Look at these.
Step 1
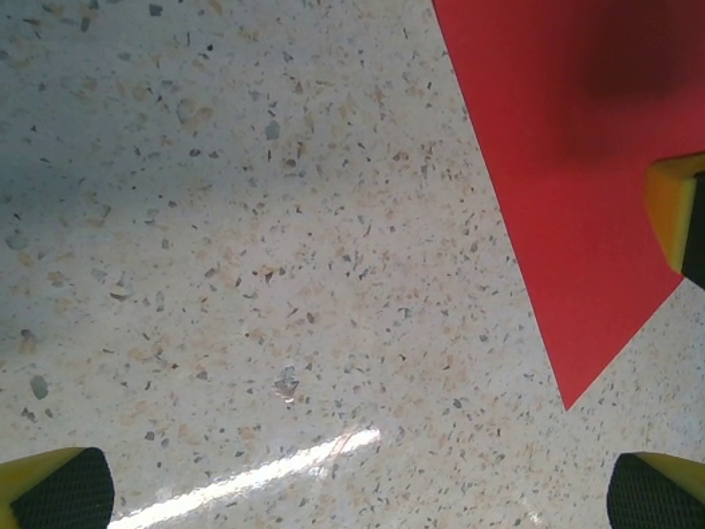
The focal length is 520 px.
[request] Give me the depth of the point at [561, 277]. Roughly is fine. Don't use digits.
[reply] twenty-two centimetres
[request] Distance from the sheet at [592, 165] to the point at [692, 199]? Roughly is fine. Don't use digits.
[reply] six centimetres
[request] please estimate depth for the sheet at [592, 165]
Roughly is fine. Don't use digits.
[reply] twenty-two centimetres
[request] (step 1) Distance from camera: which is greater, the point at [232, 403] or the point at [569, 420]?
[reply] the point at [569, 420]
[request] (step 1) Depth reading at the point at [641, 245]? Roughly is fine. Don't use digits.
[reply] twenty-five centimetres
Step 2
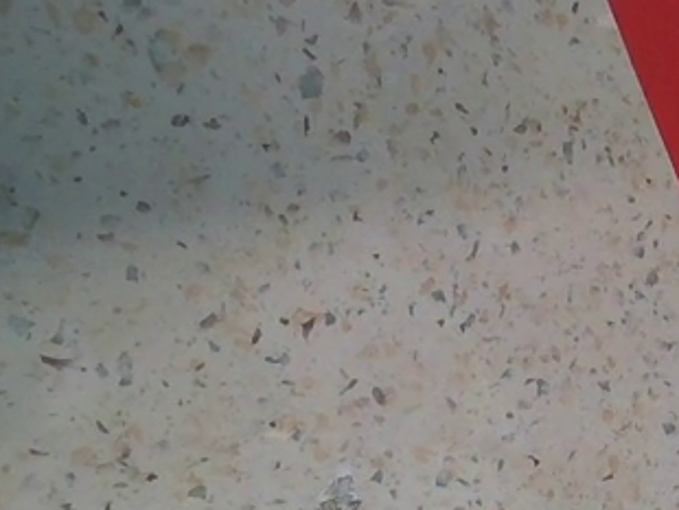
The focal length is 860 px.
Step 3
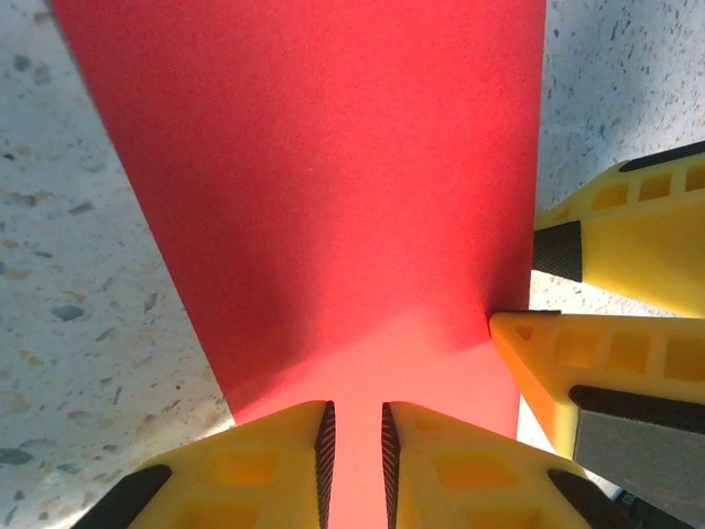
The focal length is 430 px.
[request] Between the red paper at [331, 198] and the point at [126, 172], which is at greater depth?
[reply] the red paper at [331, 198]
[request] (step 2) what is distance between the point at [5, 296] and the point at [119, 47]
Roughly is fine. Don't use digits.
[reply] four centimetres
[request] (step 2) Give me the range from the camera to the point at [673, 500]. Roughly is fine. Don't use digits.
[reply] nineteen centimetres
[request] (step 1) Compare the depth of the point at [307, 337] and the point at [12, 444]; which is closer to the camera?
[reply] the point at [12, 444]
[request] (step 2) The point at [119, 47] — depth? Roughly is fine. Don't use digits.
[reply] thirteen centimetres
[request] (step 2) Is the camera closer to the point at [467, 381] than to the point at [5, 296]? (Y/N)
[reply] N
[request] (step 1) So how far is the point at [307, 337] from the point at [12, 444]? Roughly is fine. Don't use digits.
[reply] eight centimetres
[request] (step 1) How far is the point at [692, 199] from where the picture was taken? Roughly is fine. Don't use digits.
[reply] sixteen centimetres
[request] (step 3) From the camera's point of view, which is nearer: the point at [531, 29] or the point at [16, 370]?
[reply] the point at [16, 370]
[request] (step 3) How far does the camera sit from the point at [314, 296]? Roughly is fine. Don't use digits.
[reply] ten centimetres
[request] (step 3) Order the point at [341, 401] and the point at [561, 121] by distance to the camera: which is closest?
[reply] the point at [341, 401]
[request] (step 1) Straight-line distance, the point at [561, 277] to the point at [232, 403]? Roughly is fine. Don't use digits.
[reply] fifteen centimetres
